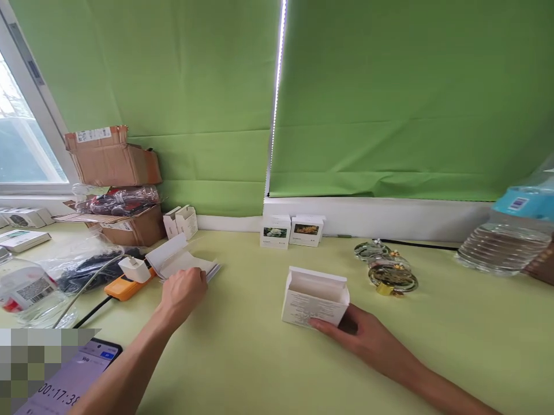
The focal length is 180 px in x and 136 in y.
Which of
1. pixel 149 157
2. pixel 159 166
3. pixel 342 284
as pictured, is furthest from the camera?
pixel 159 166

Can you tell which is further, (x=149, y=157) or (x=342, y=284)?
(x=149, y=157)

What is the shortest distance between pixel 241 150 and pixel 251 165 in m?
0.062

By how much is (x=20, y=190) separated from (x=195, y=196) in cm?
94.3

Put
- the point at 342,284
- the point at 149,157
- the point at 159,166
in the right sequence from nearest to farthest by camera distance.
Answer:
the point at 342,284 → the point at 149,157 → the point at 159,166

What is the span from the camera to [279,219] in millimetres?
548

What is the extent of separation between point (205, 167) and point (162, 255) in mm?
365

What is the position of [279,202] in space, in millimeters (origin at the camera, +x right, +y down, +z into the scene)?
(5, -20, 618)

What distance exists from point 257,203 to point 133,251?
400 mm

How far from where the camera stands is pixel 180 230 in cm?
51.0

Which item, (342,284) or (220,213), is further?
(220,213)

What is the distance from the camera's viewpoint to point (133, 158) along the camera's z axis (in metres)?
0.413

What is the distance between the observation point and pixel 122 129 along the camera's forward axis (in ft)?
1.238

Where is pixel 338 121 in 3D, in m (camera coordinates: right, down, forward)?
(0.175, -0.340, 0.612)

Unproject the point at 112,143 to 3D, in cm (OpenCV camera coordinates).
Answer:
(-43.7, -23.4, 38.3)

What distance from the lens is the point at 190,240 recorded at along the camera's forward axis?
0.530 m

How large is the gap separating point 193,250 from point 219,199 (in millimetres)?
228

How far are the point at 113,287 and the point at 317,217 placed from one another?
0.554m

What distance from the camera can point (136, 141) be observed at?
493mm

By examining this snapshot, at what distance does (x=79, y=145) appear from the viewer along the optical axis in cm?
37.7

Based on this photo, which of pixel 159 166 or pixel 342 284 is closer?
pixel 342 284

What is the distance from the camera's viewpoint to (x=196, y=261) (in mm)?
420

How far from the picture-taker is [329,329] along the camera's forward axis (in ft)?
1.017
